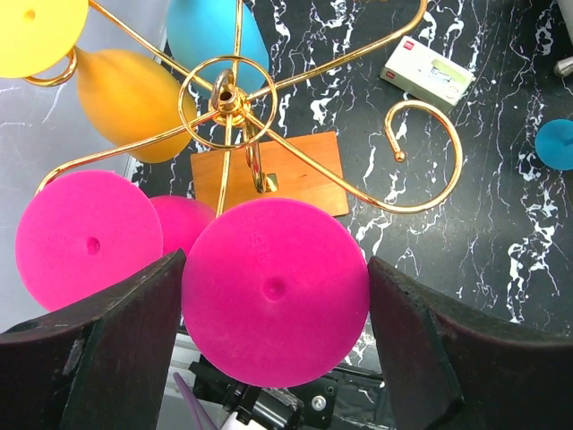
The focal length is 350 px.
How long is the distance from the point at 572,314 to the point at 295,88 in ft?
1.66

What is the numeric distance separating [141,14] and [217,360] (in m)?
0.55

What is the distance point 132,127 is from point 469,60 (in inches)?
19.42

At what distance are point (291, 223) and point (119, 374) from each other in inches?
2.97

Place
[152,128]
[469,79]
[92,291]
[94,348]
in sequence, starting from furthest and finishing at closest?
[469,79], [152,128], [92,291], [94,348]

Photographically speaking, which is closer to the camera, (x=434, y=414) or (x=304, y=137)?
(x=434, y=414)

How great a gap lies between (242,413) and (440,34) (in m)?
0.57

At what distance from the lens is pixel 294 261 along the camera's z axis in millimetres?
135

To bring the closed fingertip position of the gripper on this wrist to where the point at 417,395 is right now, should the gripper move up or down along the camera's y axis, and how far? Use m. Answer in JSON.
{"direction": "down", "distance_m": 0.028}

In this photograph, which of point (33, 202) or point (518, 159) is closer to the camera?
point (33, 202)

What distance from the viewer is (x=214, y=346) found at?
13.7 centimetres

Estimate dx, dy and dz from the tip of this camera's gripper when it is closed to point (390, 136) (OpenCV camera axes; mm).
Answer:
(58, -60, 29)

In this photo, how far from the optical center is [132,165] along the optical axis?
53.3cm

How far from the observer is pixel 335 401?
0.49 metres

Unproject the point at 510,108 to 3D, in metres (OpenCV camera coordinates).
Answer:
(0.336, -0.158, 0.506)

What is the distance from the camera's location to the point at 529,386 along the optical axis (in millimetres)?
53

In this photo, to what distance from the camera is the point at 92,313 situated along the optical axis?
83 mm

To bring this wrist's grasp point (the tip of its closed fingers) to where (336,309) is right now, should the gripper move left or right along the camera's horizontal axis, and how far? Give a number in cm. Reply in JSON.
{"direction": "right", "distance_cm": 2.3}

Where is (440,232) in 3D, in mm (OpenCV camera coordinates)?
(229, 21, 497)

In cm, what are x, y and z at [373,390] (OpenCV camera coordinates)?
(13.1, 24.1, 48.7)

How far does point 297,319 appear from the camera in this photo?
0.441ft

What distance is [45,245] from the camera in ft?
0.57

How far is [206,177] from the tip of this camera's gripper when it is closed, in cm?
37.5

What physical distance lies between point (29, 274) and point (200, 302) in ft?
0.32

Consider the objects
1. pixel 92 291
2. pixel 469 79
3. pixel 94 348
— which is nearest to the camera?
pixel 94 348

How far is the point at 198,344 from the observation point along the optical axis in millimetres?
137
